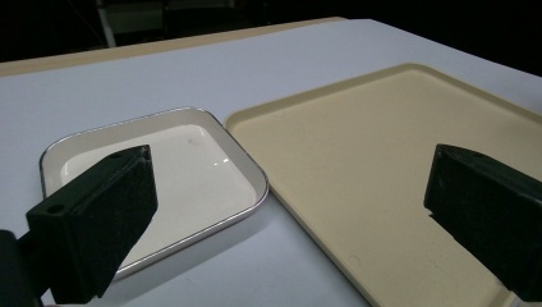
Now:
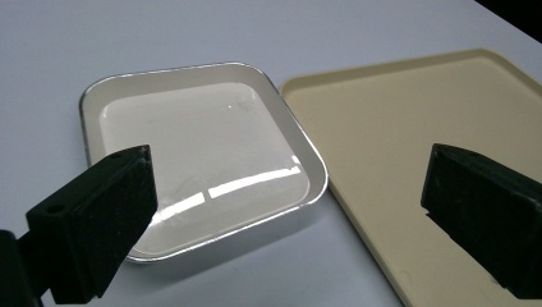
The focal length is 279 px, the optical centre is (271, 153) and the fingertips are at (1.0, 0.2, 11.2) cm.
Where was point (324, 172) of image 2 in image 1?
[265, 180]
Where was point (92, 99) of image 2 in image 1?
[53, 156]
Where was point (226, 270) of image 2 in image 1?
[180, 282]
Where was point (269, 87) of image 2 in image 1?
[213, 122]
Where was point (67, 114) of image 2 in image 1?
[27, 172]
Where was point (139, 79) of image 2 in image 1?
[96, 134]
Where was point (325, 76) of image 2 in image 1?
[265, 106]
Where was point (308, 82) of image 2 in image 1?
[251, 113]
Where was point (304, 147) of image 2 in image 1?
[247, 164]
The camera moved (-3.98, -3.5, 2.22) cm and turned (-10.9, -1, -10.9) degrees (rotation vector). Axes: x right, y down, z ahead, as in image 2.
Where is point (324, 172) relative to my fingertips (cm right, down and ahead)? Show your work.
In image 1: (265, 180)
Lens distortion: small
Without the rotation = (265, 180) rotated by (10.9, 1, 10.9) degrees = (270, 126)
Disparity in x = 270 − 324 = -54 px
Pixels from centre = 270 − 271 = -1 px
Depth = (focal length × move right − pixels from centre × move ahead) / disparity = (279 × (-3.98) − (-1) × 2.22) / (-54) = (-1110.42 − (-2.22)) / (-54) = -1108.2 / (-54) = 20.5 cm
Right of the camera = (x − centre x) × depth / focal length = (324 − 271) × 20.5 / 279 = 3.9 cm
Down from the camera = (y − centre y) × depth / focal length = (172 − 153) × 20.5 / 279 = 1.4 cm
From the fingertips = (right, down, depth) − fingertips = (3.9, 1.4, 20.5) − (1.0, 0.2, 11.2) = (2.9, 1.2, 9.3) cm
Between the fingers? no
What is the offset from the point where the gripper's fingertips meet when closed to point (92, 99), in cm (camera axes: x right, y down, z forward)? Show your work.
In image 1: (53, 156)
Lens distortion: small
Without the rotation = (53, 156) rotated by (10.9, 1, 10.9) degrees = (63, 61)
Disparity in y = 61 − 99 = -38 px
Pixels from centre = 61 − 153 = -92 px
Depth = (focal length × move down − pixels from centre × move ahead) / disparity = (279 × (-3.5) − (-92) × 2.22) / (-38) = (-976.5 − (-204.24)) / (-38) = -772.26 / (-38) = 20.3 cm
Right of the camera ≈ -13.2 cm
Down from the camera ≈ -4.0 cm
From the fingertips = (right, down, depth) − fingertips = (-13.2, -4.0, 20.3) − (1.0, 0.2, 11.2) = (-14.2, -4.2, 9.1) cm
Between the fingers? no
